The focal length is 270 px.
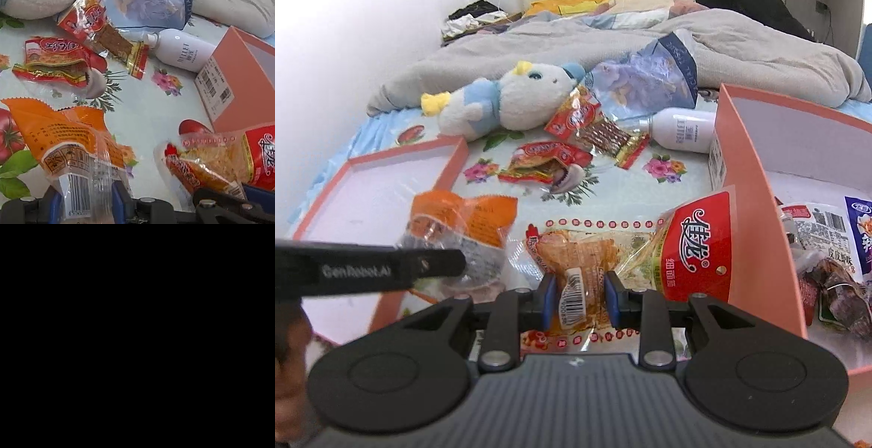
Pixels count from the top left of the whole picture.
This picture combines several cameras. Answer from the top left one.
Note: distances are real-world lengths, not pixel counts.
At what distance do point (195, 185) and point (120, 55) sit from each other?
0.247 metres

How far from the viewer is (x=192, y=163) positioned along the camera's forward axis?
0.646 feet

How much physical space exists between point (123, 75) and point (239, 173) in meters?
0.211

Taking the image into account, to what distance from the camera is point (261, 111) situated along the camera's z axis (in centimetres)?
31.0

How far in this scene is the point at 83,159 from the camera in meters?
0.144

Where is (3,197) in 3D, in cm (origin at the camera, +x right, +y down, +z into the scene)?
(-10.9, 7.2, 19.9)

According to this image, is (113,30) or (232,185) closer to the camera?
(232,185)

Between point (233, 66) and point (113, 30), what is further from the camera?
point (113, 30)

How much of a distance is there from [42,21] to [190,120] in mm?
259

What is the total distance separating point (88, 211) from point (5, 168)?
12.5 cm

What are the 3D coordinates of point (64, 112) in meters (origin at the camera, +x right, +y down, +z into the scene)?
(-0.044, 0.000, 0.163)

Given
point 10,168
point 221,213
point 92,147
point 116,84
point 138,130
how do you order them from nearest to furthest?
point 221,213 → point 92,147 → point 10,168 → point 138,130 → point 116,84

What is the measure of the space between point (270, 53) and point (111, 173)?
1.281 feet

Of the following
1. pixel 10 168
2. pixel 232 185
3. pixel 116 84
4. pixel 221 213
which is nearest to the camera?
pixel 221 213

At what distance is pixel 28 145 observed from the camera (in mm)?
140

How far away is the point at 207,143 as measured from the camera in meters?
0.222

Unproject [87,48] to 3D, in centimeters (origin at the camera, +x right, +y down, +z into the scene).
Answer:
(-6.7, -8.8, 37.1)

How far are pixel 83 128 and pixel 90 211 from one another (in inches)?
1.97

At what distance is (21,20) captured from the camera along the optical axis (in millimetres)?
359

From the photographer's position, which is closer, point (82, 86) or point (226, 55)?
point (82, 86)

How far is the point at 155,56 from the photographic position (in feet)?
1.450

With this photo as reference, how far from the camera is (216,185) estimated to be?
19.2 centimetres

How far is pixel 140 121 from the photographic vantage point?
1.093 feet
